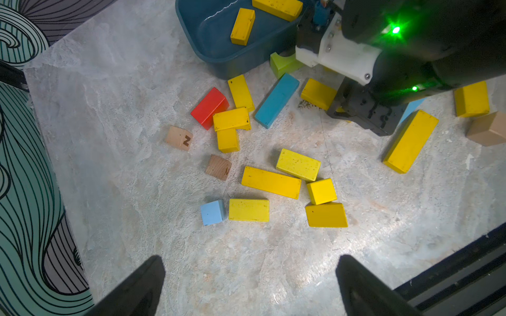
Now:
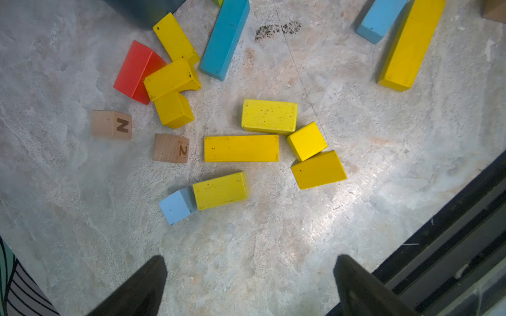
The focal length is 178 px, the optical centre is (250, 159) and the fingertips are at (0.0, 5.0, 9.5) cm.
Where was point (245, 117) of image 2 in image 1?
[280, 161]
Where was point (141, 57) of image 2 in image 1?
[216, 99]
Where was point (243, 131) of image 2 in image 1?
[275, 169]
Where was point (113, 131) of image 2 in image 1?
[181, 143]
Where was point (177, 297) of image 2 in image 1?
[188, 288]
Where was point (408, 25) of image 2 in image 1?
[410, 128]
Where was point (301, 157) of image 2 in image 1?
[315, 202]
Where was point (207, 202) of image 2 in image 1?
[237, 216]
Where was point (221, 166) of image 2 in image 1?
[251, 191]
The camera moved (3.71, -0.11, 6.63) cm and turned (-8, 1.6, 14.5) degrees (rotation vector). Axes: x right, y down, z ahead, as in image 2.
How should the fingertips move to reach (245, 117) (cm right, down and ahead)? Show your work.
In image 1: (280, 161)
Lens distortion: small
With the camera's turn undone = (280, 161) rotated by (8, -1.6, -14.5) degrees = (272, 129)
Disparity in x = 272 - 245 = 27 px
Pixels from centre = 272 - 250 = 22 px
Depth = (focal length · move right - pixels from centre · move ahead) / disparity = (178 · 3.71 - 22 · 6.63) / 27 = (660.38 - 145.86) / 27 = 514.52 / 27 = 19.1 cm
Right of the camera ≈ -0.5 cm
Down from the camera ≈ -4.2 cm
From the fingertips = (right, down, depth) - fingertips = (-0.5, -4.2, 19.1) - (0.0, 5.0, 9.5) = (-0.5, -9.2, 9.6) cm
Between the fingers? no
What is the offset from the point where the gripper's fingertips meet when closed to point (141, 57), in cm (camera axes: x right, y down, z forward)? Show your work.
In image 1: (216, 99)
Lens distortion: small
With the camera's turn undone = (216, 99) rotated by (8, -1.6, -14.5) degrees = (191, 82)
Disparity in x = 191 - 141 = 50 px
Pixels from centre = 191 - 250 = -59 px
Depth = (focal length · move right - pixels from centre · move ahead) / disparity = (178 · 3.71 - (-59) · 6.63) / 50 = (660.38 - (-391.17)) / 50 = 1051.55 / 50 = 21.0 cm
Right of the camera ≈ -12.9 cm
Down from the camera ≈ -11.4 cm
From the fingertips = (right, down, depth) - fingertips = (-12.9, -11.4, 21.0) - (0.0, 5.0, 9.5) = (-12.9, -16.4, 11.5) cm
Between the fingers? no
